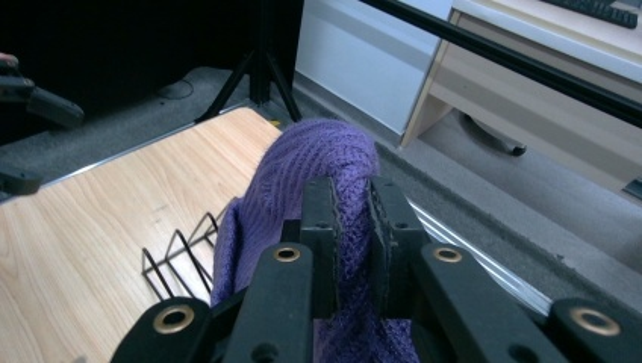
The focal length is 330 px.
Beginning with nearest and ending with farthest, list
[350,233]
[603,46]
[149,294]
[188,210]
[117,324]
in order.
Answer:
[350,233], [117,324], [149,294], [188,210], [603,46]

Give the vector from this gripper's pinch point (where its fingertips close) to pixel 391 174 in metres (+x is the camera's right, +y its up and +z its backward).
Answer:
(0.321, 0.037, -1.418)

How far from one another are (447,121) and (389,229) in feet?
6.430

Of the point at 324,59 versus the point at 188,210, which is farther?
the point at 324,59

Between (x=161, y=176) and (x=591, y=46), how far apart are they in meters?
1.233

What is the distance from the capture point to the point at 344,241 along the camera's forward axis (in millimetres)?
90

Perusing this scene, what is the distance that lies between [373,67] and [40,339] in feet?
4.871

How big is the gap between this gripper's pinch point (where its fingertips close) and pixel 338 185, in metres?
0.011

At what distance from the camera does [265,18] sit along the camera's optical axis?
141.8cm

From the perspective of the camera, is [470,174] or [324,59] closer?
[470,174]

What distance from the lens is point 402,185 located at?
149.1cm

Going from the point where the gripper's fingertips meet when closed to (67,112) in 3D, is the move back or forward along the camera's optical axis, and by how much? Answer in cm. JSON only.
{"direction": "forward", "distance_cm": 19.5}

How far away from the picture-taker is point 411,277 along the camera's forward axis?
77 mm

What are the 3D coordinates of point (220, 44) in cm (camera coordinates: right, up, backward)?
(-52.3, 71.4, -171.2)

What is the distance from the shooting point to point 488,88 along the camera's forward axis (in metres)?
1.266

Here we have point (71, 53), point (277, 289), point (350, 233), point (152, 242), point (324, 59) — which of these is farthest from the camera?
point (324, 59)

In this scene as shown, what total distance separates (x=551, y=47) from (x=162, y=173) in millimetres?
1189

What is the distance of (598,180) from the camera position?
1.168 meters

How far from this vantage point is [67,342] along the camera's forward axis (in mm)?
378

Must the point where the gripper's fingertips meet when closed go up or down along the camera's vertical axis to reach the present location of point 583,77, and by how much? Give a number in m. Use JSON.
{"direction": "up", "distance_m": 0.335}

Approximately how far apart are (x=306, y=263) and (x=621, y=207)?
6.841 ft

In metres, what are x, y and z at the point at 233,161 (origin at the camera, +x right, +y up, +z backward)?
(-0.161, 0.037, -0.613)

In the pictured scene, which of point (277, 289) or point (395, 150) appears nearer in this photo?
point (277, 289)

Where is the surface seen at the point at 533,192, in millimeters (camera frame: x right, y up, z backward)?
(1014, -56, -1554)

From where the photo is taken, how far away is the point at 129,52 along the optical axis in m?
1.373

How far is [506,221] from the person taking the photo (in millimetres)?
1406

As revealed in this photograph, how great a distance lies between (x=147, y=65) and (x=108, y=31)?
22.9 centimetres
